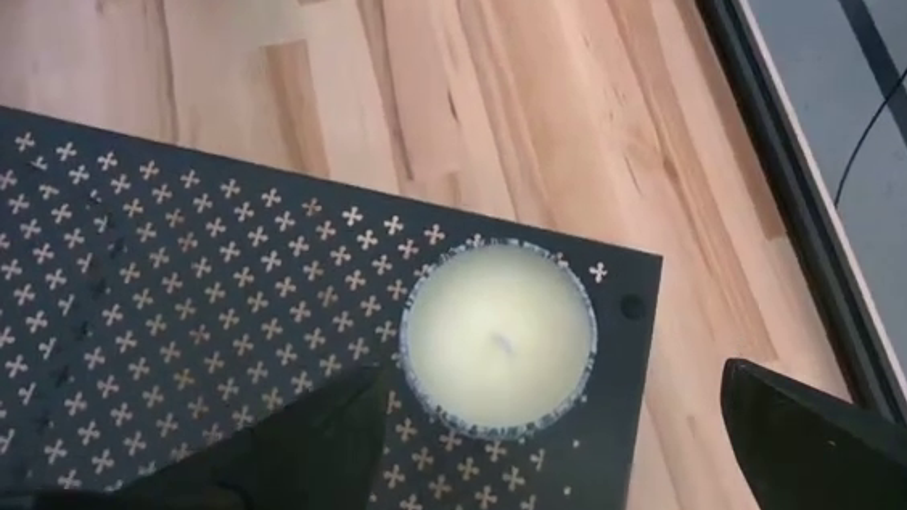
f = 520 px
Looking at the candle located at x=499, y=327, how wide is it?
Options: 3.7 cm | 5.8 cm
5.8 cm
